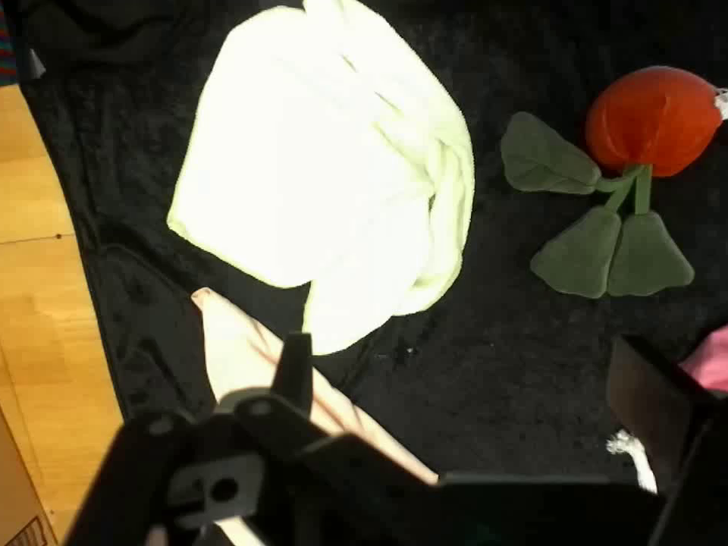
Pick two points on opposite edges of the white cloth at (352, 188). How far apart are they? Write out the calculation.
Real span ≈ 27.0 cm
Opposite edges: (213, 68), (455, 277)
Apparent span = √((455 - 213)² + (277 - 68)²) = 320 px
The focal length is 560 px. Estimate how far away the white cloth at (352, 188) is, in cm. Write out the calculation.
Depth = focal length × real span / apparent span = 560 × 27.0 / 320 = 47.2 cm
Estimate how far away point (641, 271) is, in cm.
45.0
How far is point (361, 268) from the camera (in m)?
0.458
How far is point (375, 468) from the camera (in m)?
0.090
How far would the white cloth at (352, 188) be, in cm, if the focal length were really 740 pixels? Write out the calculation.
Depth = focal length × real span / apparent span = 740 × 27.0 / 320 = 62.4 cm
